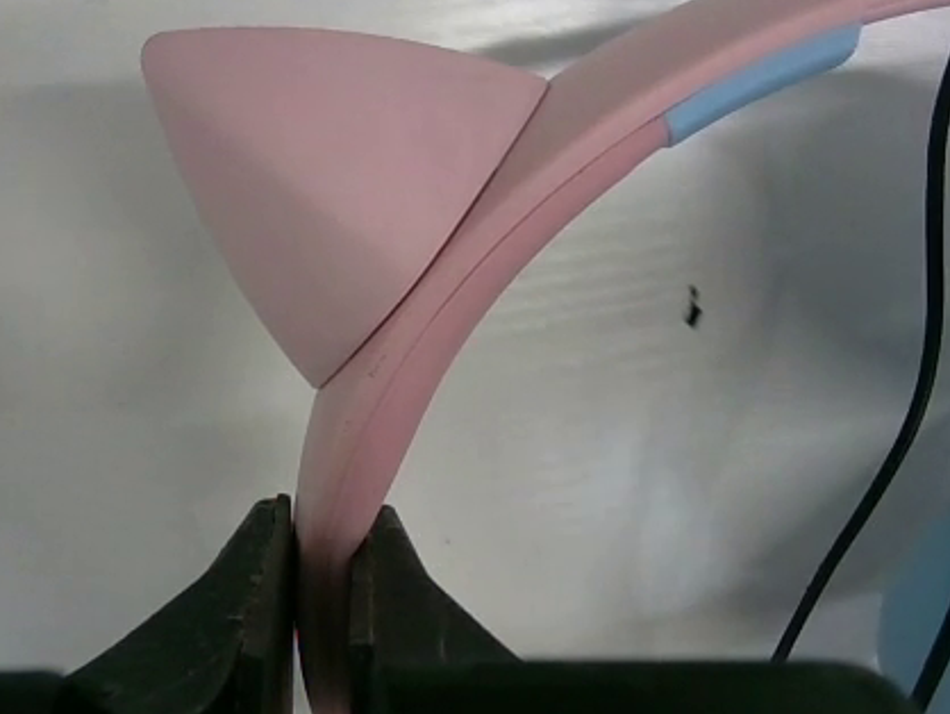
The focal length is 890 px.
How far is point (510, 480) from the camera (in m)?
0.207
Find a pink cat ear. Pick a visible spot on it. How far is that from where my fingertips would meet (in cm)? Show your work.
Where the fingertips would meet: at (331, 524), depth: about 14.9 cm
Pink cat ear: at (335, 155), depth: about 10.7 cm
Forward = object depth - fingertip depth = 10.7 - 14.9 = -4.2 cm
Right of the fingertips: about 0.2 cm
Down from the fingertips: about -4.9 cm
Distance = sqrt(forward^2 + right^2 + down^2) = sqrt((-4.2)^2 + 0.2^2 + (-4.9)^2) = 6.5 cm
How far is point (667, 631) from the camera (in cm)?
22.3
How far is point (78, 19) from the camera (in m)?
0.170
